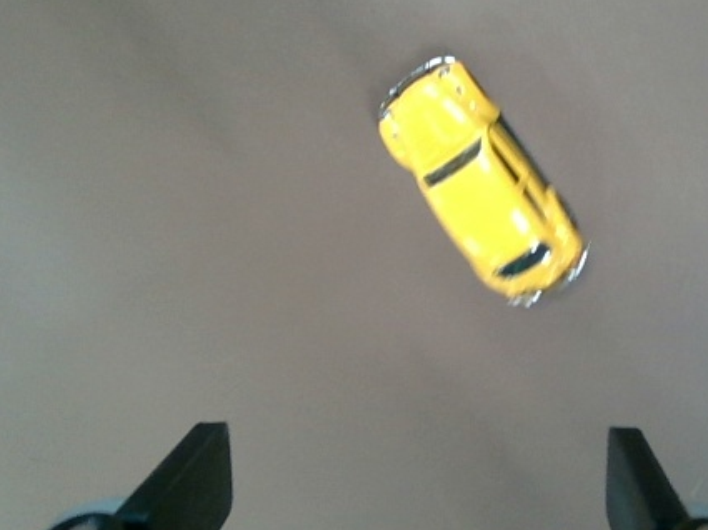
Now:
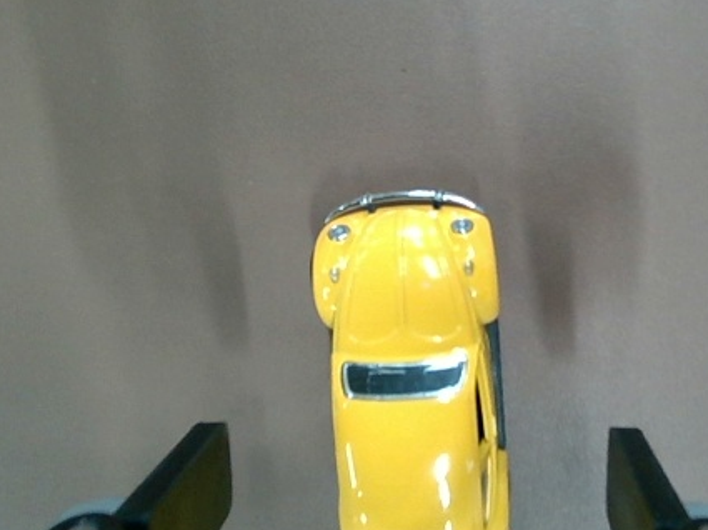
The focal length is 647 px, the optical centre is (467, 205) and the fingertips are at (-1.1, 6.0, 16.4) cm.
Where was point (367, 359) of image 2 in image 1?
[433, 168]
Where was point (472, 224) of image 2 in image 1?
[449, 66]
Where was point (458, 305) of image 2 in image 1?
[465, 114]
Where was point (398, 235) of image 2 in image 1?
[417, 98]
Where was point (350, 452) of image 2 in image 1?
[444, 212]
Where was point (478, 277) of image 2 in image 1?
[468, 92]
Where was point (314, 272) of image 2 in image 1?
[385, 141]
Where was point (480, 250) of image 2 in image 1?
[462, 78]
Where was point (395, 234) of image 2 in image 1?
[415, 99]
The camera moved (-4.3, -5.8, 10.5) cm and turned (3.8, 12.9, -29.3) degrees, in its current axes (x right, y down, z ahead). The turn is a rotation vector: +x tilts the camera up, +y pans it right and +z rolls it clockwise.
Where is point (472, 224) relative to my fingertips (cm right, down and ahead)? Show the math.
In image 1: (449, 66)
Lens distortion: small
Corrected for the turn = (449, 66) rotated by (-3.8, -12.9, 29.3) degrees = (369, 79)
Shift in y = 79 − 224 = -145 px
Pixels from centre = 79 − 205 = -126 px
Depth = (focal length × move down − pixels from centre × move ahead) ÷ shift = (647 × (-5.8) − (-126) × 10.5) ÷ (-145) = (-3752.6 − (-1323)) ÷ (-145) = -2429.6 ÷ (-145) = 16.8 cm
Right of the camera = (x − centre x) × depth ÷ focal length = (472 − 467) × 16.8 ÷ 647 = 0.1 cm
Down from the camera = (y − centre y) × depth ÷ focal length = (224 − 205) × 16.8 ÷ 647 = 0.5 cm
From the fingertips = (right, down, depth) − fingertips = (0.1, 0.5, 16.8) − (-1.1, 6.0, 16.4) = (1.2, -5.5, 0.4) cm
If I closed now, would that point be between the fingertips? no
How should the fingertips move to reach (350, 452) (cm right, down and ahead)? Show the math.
In image 1: (444, 212)
Lens distortion: small
Corrected for the turn = (444, 212) rotated by (-3.8, -12.9, 29.3) degrees = (289, 204)
Shift in y = 204 − 452 = -248 px
Pixels from centre = 204 − 205 = -1 px
Depth = (focal length × move down − pixels from centre × move ahead) ÷ shift = (647 × (-5.8) − (-1) × 10.5) ÷ (-248) = (-3752.6 − (-10.5)) ÷ (-248) = -3742.1 ÷ (-248) = 15.1 cm
Right of the camera = (x − centre x) × depth ÷ focal length = (350 − 467) × 15.1 ÷ 647 = -2.7 cm
Down from the camera = (y − centre y) × depth ÷ focal length = (452 − 205) × 15.1 ÷ 647 = 5.8 cm
From the fingertips = (right, down, depth) − fingertips = (-2.7, 5.8, 15.1) − (-1.1, 6.0, 16.4) = (-1.6, -0.2, -1.3) cm
If I closed now, would that point be between the fingertips? yes
